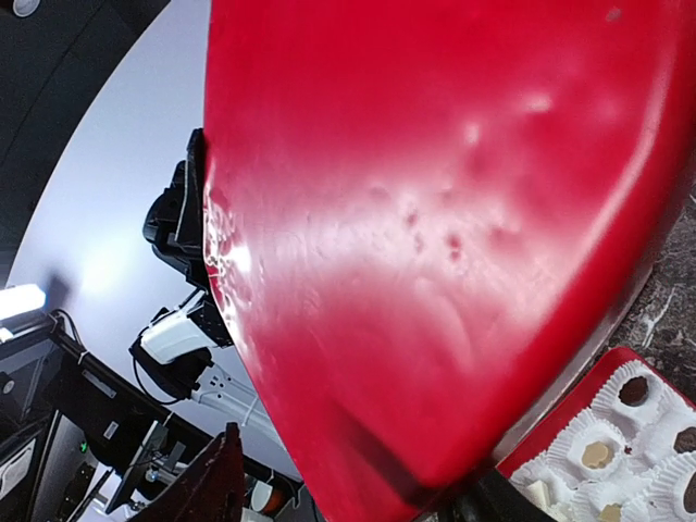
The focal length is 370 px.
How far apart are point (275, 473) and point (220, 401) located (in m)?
0.389

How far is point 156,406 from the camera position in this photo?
755mm

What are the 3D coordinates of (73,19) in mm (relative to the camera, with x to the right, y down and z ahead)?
(-1967, -1802, 1873)

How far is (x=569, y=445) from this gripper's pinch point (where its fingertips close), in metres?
0.315

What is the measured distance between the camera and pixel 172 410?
0.768m

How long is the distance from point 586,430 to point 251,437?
2.340 feet

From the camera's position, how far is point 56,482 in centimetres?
352.7

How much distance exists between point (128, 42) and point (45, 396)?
3.254 metres

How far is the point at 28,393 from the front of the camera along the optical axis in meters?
3.680

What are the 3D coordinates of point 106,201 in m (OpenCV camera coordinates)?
(-0.513, -0.132, 0.709)

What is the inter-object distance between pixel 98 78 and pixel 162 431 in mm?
3172

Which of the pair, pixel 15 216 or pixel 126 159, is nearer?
pixel 126 159

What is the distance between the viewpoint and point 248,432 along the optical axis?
77.8 cm

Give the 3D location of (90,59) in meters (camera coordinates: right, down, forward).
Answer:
(-2.077, -1.699, 2.337)

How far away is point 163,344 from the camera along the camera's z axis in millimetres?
464

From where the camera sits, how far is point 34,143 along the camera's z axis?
7.290ft

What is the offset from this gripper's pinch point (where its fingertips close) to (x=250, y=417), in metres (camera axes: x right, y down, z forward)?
(-0.138, 0.194, 0.451)

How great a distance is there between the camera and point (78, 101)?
249.6cm

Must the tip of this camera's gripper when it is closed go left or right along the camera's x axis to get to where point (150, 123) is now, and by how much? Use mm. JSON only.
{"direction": "left", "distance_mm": 406}

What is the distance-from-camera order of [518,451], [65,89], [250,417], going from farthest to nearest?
[65,89], [250,417], [518,451]

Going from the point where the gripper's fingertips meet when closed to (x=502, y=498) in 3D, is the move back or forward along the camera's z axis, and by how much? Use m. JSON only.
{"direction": "back", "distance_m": 0.036}

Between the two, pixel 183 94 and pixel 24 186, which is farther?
pixel 24 186

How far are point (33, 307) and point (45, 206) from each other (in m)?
0.241

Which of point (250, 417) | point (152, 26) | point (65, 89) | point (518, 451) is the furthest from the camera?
point (65, 89)

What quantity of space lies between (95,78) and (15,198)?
4.077ft

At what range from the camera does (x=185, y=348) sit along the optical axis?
44.9 cm
